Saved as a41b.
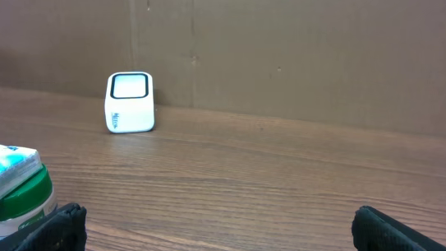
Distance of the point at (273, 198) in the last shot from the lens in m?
0.378

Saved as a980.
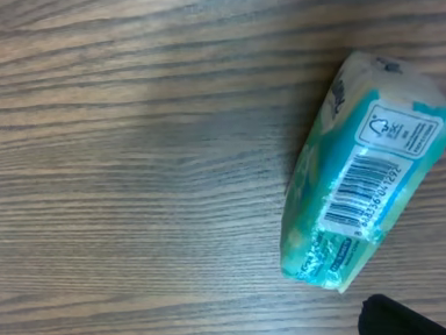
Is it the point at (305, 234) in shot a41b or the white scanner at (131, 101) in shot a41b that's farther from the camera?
white scanner at (131, 101) in shot a41b

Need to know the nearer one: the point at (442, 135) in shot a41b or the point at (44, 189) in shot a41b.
point at (44, 189) in shot a41b

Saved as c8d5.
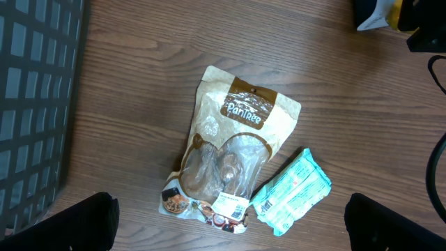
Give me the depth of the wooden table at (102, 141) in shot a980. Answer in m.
0.181

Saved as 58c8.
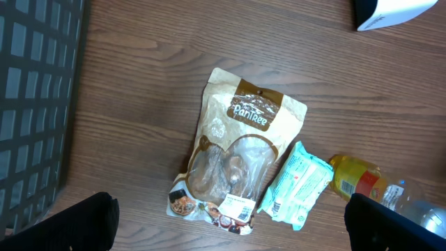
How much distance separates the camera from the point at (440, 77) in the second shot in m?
0.151

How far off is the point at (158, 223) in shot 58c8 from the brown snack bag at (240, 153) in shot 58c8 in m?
0.173

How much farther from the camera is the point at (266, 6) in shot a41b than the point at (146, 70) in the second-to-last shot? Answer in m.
0.195

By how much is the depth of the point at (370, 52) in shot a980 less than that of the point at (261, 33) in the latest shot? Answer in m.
0.193

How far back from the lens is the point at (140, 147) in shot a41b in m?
0.479

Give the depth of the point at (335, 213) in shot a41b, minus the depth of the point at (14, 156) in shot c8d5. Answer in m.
0.147

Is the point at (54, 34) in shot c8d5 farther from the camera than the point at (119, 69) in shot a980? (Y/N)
Y

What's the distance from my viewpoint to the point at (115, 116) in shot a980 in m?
0.174

